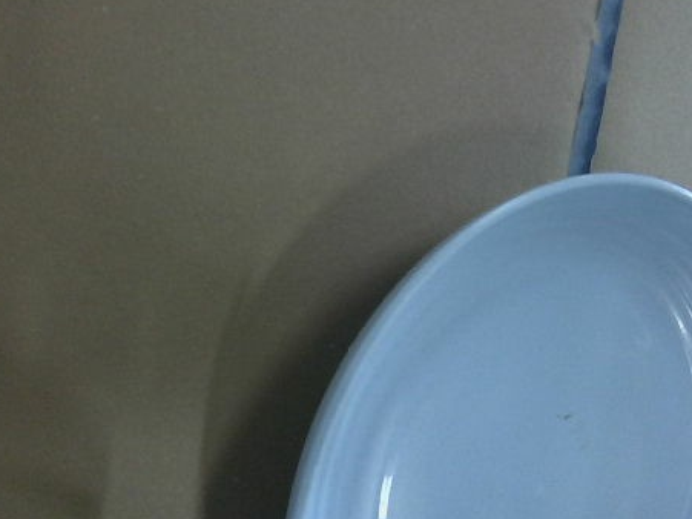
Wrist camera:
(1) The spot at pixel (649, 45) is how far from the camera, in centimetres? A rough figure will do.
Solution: 24 centimetres.
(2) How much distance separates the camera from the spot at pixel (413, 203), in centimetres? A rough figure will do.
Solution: 20 centimetres.
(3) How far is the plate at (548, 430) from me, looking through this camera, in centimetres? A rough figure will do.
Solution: 23 centimetres.
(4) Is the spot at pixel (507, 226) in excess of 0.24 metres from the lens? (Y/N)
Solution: N.
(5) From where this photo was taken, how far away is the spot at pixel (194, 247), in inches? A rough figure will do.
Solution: 7 inches.
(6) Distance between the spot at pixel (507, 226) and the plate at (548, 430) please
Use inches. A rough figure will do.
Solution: 3 inches.
